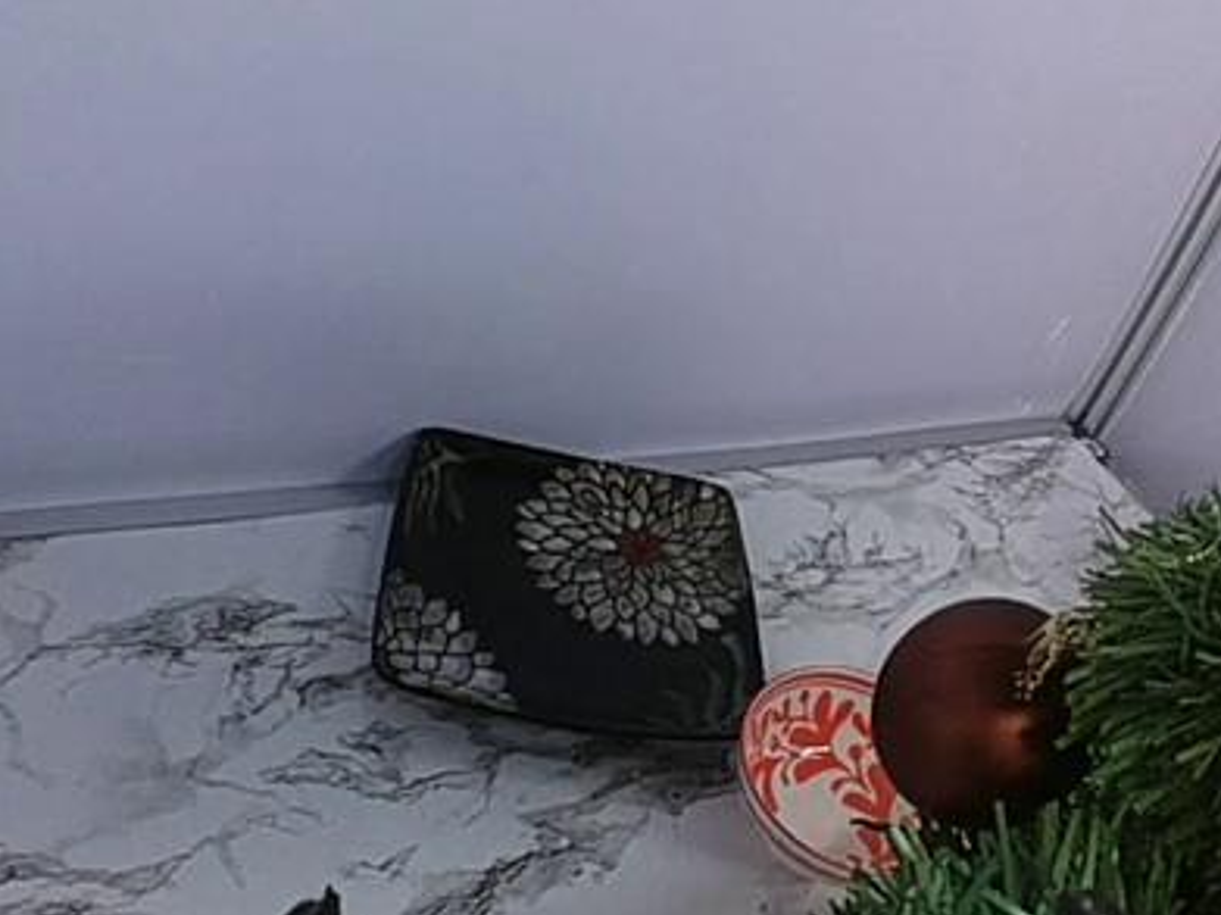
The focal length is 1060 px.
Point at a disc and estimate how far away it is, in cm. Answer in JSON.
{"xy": [813, 757], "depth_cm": 49.0}
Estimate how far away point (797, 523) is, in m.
0.669
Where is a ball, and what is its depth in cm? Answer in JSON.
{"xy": [972, 710], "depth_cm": 18.9}
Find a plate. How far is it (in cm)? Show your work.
Location: (573, 579)
Edge pixels: (386, 555), (756, 627)
Apparent size = sqrt((756 - 386)^2 + (627 - 555)^2) = 377 px
Real size ≈ 19.7 cm
Depth = focal length * real size / apparent size = 1060 * 19.7 / 377 = 55.4 cm
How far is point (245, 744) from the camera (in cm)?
42.1
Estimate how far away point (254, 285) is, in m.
0.490
